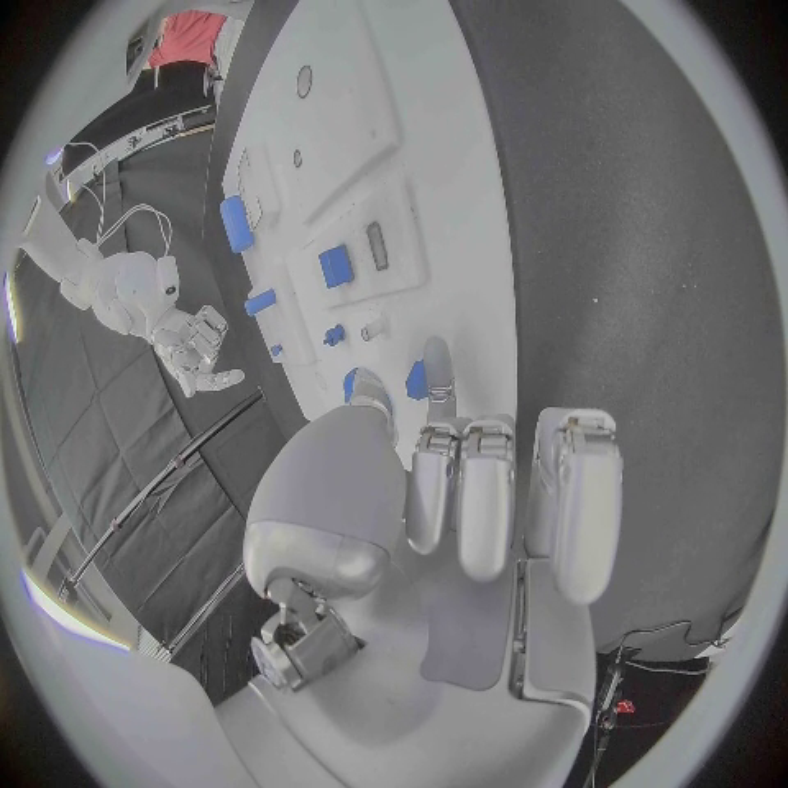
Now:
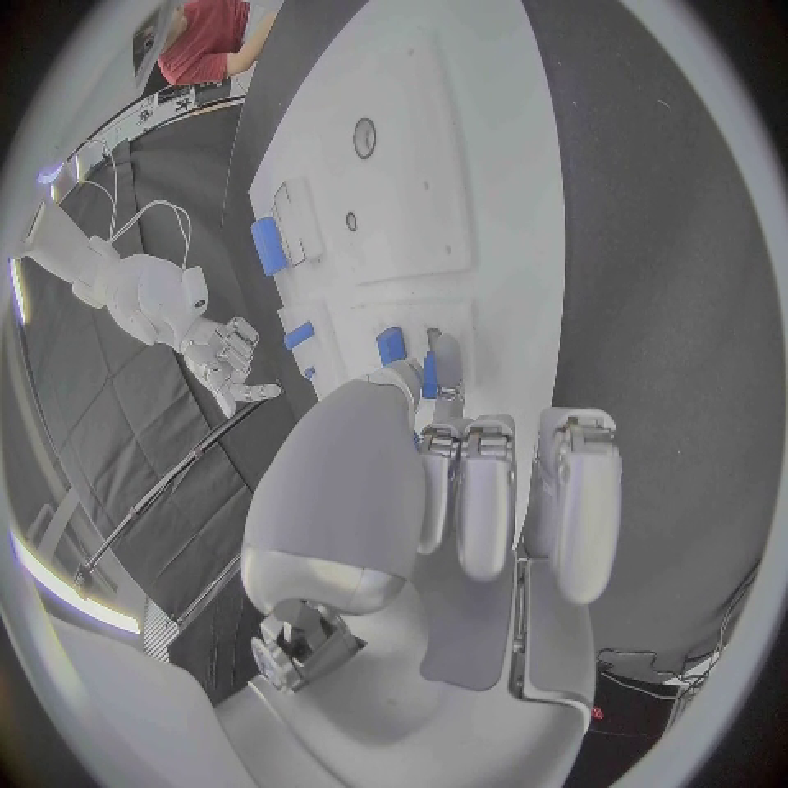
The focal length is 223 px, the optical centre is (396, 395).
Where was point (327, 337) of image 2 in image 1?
[287, 298]
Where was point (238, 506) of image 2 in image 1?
[226, 529]
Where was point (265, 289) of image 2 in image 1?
[238, 281]
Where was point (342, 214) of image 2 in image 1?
[290, 155]
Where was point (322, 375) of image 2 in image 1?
[290, 353]
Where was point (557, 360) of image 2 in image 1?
[502, 196]
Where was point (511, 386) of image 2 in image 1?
[461, 257]
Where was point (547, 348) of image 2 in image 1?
[488, 188]
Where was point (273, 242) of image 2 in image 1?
[239, 218]
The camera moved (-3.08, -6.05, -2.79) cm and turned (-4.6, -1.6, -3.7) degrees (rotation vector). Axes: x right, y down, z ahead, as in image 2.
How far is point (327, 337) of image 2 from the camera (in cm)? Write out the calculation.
Match in image 1: (287, 298)
Lens distortion: too large to triangulate
Depth ≈ 25.6 cm
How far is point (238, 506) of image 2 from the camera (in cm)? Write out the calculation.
Match in image 1: (226, 529)
Lens distortion: too large to triangulate
Depth ≈ 93.5 cm
